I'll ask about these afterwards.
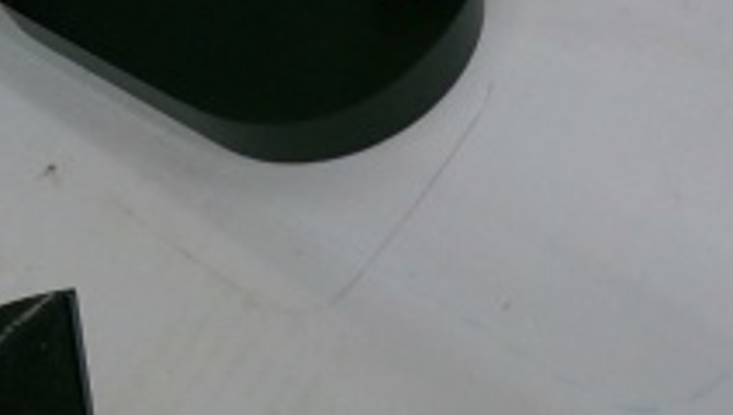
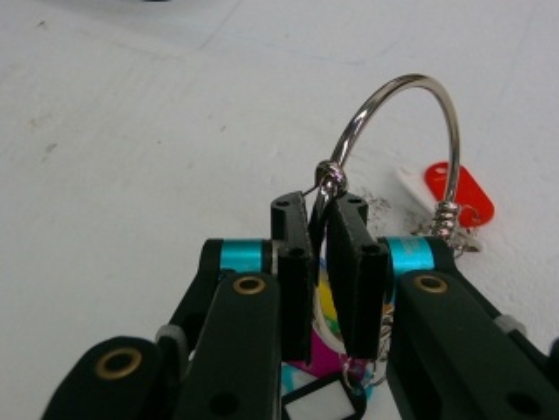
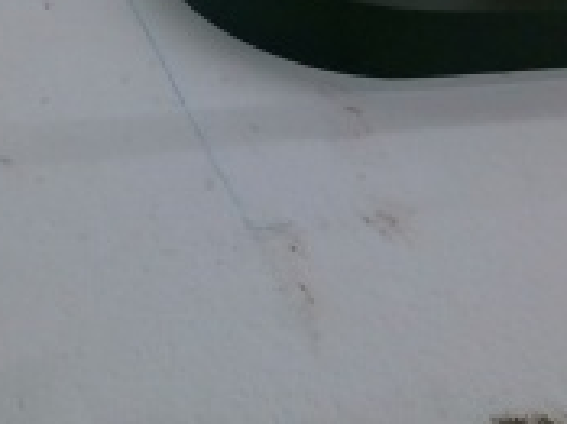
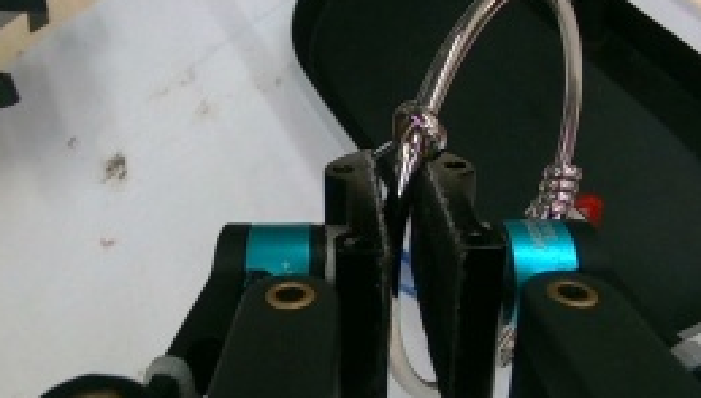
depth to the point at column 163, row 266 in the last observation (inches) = 13.9
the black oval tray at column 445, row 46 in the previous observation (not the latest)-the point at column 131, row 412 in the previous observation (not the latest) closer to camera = point at column 131, row 412 in the previous observation (not the latest)
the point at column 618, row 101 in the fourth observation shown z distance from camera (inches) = 11.9
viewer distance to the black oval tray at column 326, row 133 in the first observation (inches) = 12.1
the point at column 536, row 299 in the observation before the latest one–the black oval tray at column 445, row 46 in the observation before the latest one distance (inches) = 4.6
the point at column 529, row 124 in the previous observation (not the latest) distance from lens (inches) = 11.5
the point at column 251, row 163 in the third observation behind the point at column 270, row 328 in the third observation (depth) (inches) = 1.9
